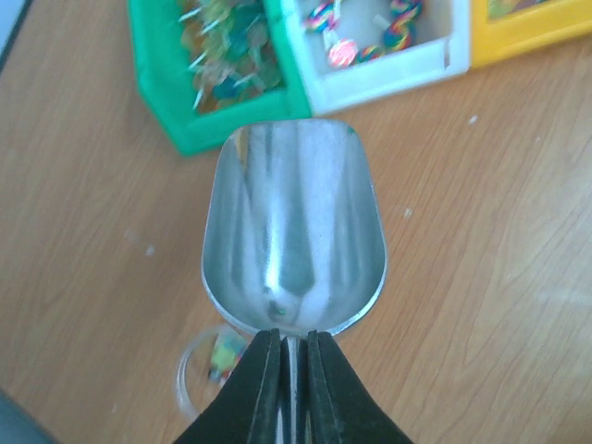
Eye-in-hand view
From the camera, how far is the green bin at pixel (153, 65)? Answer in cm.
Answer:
28.0
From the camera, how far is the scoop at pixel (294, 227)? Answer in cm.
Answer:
12.9
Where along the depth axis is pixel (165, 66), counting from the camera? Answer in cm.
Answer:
29.8
